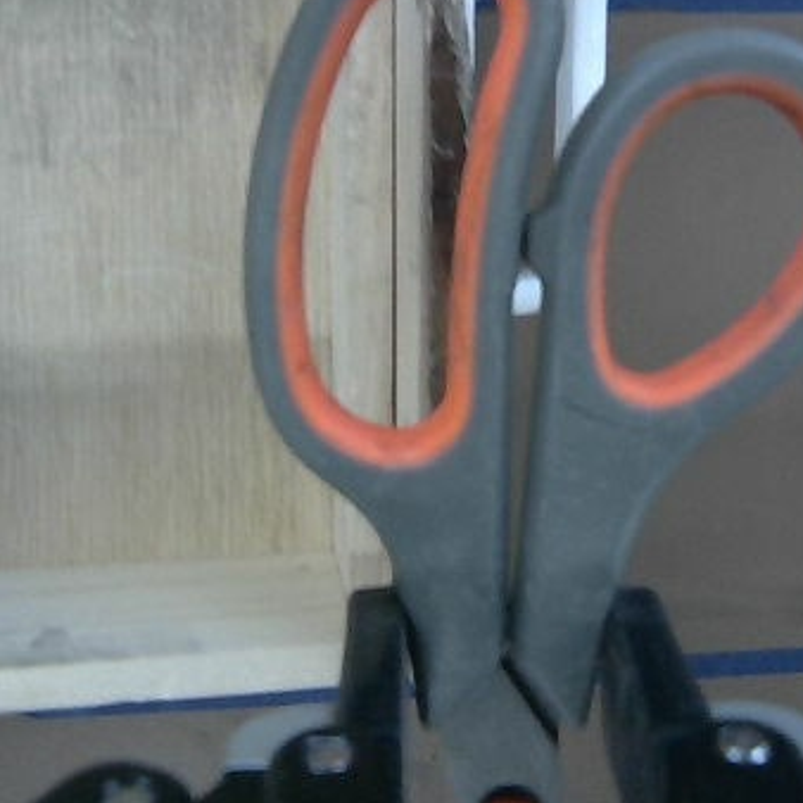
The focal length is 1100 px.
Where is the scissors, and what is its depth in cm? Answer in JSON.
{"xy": [502, 637], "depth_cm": 14.7}
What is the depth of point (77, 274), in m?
0.255
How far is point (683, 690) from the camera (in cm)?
12.8
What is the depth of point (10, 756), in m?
0.392
